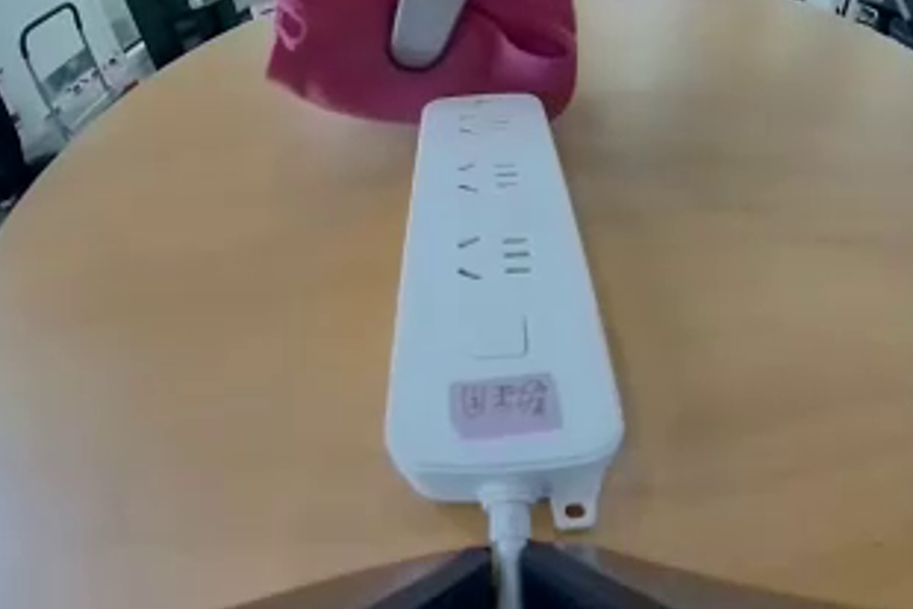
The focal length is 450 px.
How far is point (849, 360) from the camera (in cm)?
15.2
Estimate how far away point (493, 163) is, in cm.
15.6
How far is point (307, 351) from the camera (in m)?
0.157
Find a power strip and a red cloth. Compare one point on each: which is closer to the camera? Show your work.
Power strip: pixel (505, 280), depth ≈ 13.3 cm
Red cloth: pixel (346, 48), depth ≈ 17.3 cm
Comparison: 13.3 < 17.3
Closer: power strip
